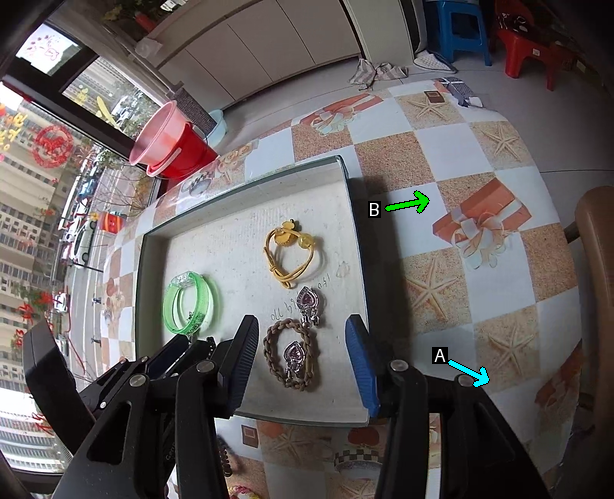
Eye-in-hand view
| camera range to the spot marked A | 12.4 centimeters |
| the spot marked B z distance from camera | 18.1 centimeters |
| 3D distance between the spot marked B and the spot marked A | 16.1 centimeters |
